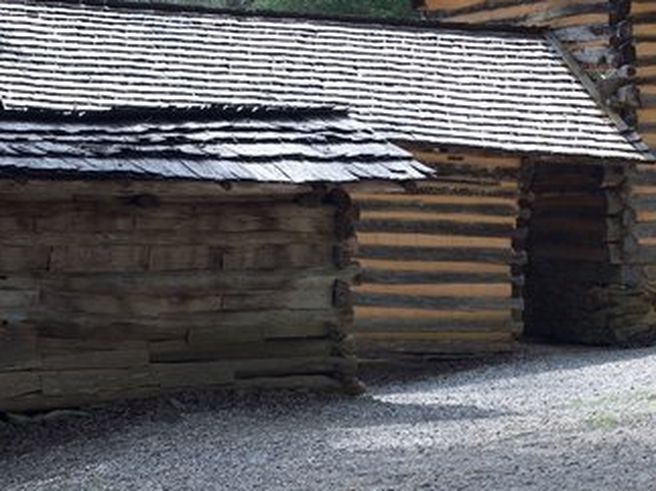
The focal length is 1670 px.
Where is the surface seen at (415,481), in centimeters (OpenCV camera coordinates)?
(54, 147, 1033)

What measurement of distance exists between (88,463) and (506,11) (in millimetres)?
13560

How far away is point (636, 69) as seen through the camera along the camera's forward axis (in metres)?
20.7

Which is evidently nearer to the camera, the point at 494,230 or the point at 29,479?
the point at 29,479

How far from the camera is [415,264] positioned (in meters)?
19.2

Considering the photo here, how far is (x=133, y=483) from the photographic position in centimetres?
1104

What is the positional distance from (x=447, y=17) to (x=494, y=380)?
9701 millimetres

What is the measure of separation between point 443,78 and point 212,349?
7820mm

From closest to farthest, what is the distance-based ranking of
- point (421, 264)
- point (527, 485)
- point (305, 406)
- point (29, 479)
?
point (527, 485), point (29, 479), point (305, 406), point (421, 264)

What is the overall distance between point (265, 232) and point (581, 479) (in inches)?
189

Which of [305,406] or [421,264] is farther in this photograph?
[421,264]

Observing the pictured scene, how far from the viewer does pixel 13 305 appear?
13054mm

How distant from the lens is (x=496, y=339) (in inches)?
768

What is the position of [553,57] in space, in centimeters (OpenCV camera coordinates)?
(297, -248, 2183)

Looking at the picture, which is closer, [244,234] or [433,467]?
[433,467]

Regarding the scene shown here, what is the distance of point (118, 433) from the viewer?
12.8 meters

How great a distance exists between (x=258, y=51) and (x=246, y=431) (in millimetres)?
8935

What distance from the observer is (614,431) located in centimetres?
1186

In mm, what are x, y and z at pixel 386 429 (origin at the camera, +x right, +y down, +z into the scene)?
(448, 1395, 12665)

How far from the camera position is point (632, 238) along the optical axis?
20.4 metres

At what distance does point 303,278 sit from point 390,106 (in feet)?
19.1

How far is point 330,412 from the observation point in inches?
535

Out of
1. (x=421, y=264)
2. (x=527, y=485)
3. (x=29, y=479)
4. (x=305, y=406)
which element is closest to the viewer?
(x=527, y=485)
